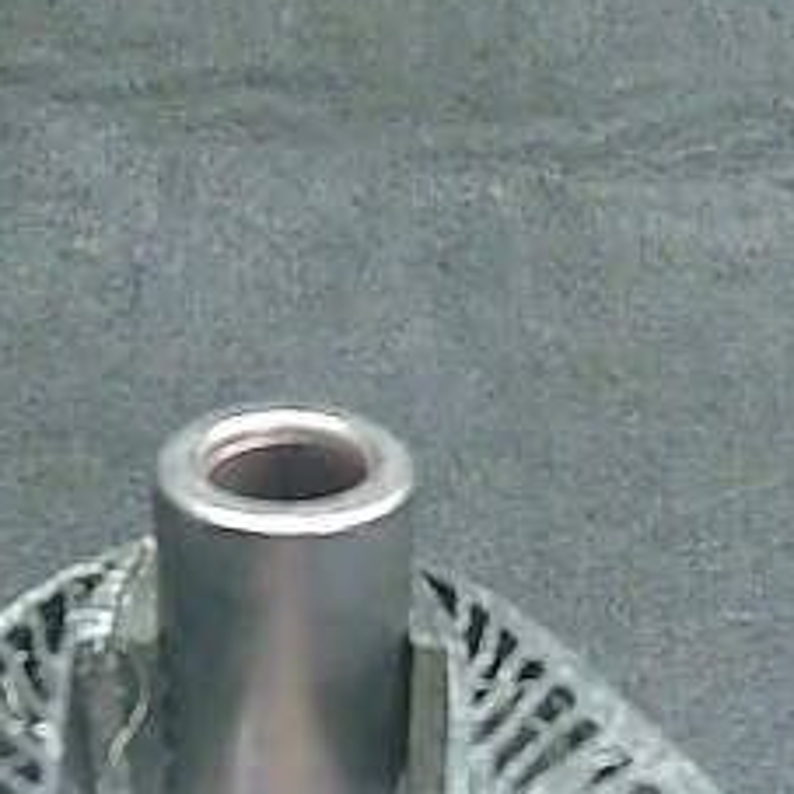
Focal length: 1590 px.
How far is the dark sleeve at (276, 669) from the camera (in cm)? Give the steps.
Real size: about 1.9 cm
Opposite edges: (157, 662), (409, 677)
Size in pixels = sqrt((409 - 157)^2 + (677 - 662)^2) = 252 px
Distance = focal length * real size / size in pixels = 1590 * 1.9 / 252 = 12.0 cm
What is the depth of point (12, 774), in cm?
10.2
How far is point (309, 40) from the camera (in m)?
0.259
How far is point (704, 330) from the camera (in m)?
0.261
